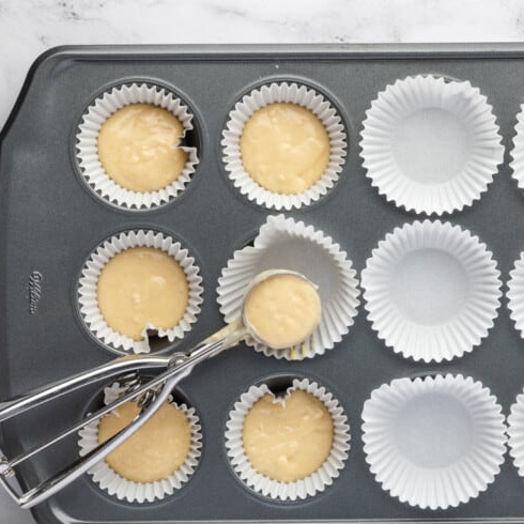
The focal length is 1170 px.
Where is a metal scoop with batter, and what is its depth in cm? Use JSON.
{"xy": [133, 391], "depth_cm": 58.7}
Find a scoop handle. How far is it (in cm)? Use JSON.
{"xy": [68, 386], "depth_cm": 58.4}
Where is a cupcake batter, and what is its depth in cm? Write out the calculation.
Location: (148, 443)
Opposite edges: (99, 443), (189, 441)
Size in the image = √((189 - 99)² + (443 - 441)²) = 90 px
Real size ≈ 4.9 cm
Depth = focal length × real size / size in the image = 1170 × 4.9 / 90 = 63.7 cm
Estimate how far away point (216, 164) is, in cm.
62.7
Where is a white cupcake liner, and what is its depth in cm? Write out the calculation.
Location: (433, 440)
Opposite edges: (363, 430), (505, 448)
Size in the image = √((505 - 363)² + (448 - 430)²) = 143 px
Real size ≈ 7.9 cm
Depth = focal length × real size / size in the image = 1170 × 7.9 / 143 = 64.6 cm
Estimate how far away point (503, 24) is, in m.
0.661
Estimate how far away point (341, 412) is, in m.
0.633
